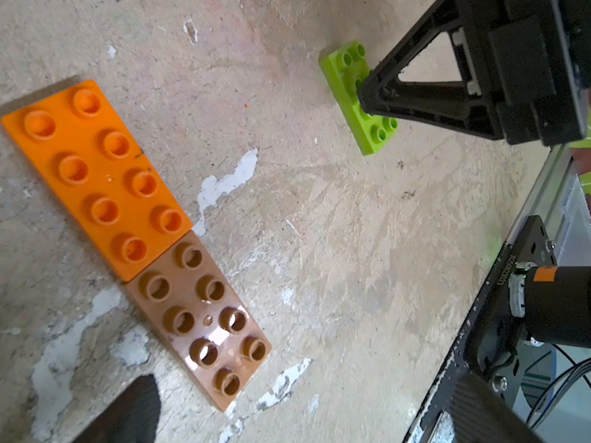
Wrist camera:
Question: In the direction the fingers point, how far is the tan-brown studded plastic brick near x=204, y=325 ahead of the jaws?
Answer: Estimated 0.046 metres.

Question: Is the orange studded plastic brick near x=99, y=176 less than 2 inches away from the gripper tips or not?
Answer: no

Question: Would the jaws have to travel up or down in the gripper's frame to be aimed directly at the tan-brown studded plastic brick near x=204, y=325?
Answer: Move down.

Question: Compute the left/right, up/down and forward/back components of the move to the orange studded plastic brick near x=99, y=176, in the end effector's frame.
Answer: Move the gripper 0.074 metres left, 0.033 metres up and 0.056 metres forward.

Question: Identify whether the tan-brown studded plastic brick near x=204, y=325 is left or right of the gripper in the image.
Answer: Confirmed: left.

